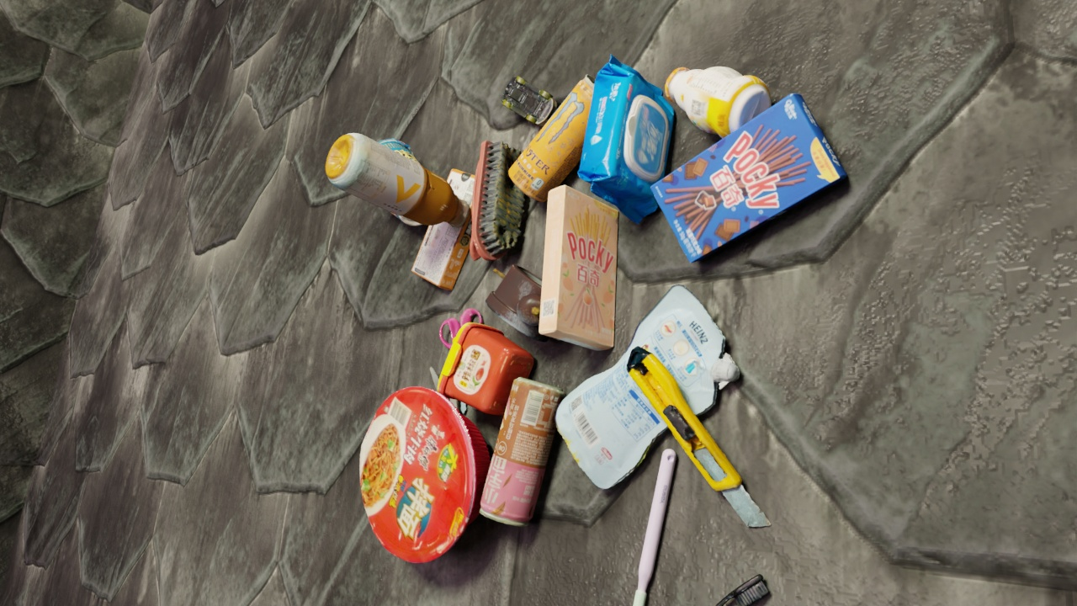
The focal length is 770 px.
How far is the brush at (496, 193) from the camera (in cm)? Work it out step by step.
Opposite edges: (503, 142), (491, 260)
True size across the view ≈ 14.6 cm
Apparent size = √((503 - 491)² + (260 - 142)²) = 119 px
Distance from the camera = focal length · true size / apparent size = 770 · 14.6 / 119 = 94.5 cm
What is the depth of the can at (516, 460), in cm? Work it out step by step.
Opposite edges: (540, 382), (503, 523)
True size across the view ≈ 15.4 cm
Apparent size = √((540 - 503)² + (523 - 382)²) = 146 px
Distance from the camera = focal length · true size / apparent size = 770 · 15.4 / 146 = 81.2 cm
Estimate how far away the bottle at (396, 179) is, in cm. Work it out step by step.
Opposite edges: (329, 150), (467, 216)
True size across the view ≈ 18.6 cm
Apparent size = √((467 - 329)² + (216 - 150)²) = 153 px
Distance from the camera = focal length · true size / apparent size = 770 · 18.6 / 153 = 93.6 cm
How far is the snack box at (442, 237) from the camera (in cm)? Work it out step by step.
Opposite edges: (473, 175), (429, 283)
True size across the view ≈ 15.6 cm
Apparent size = √((473 - 429)² + (283 - 175)²) = 117 px
Distance from the camera = focal length · true size / apparent size = 770 · 15.6 / 117 = 102.7 cm
